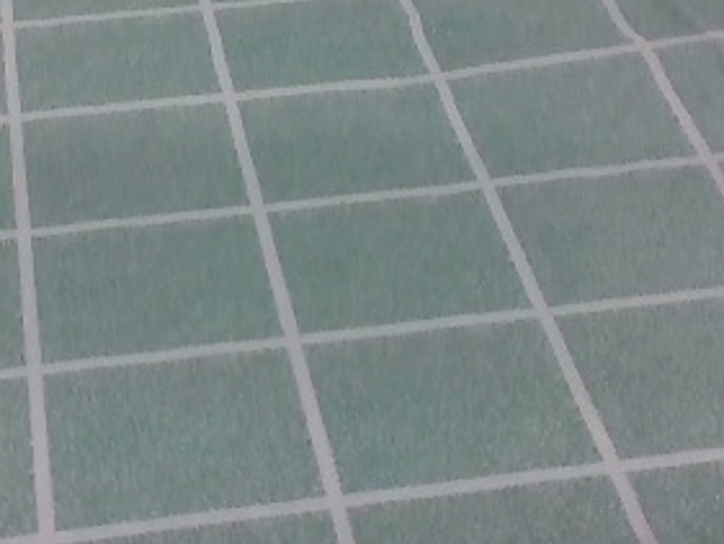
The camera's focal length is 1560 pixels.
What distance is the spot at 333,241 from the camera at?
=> around 32.4 centimeters
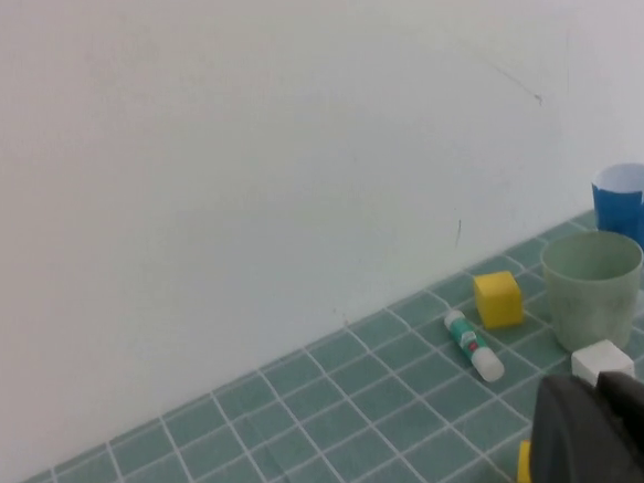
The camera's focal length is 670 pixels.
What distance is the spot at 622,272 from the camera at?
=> around 57.0 centimeters
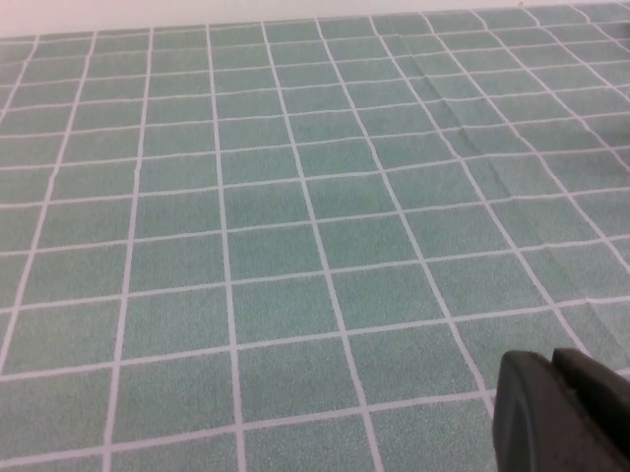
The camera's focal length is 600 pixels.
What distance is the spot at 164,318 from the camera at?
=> around 27.9 centimeters
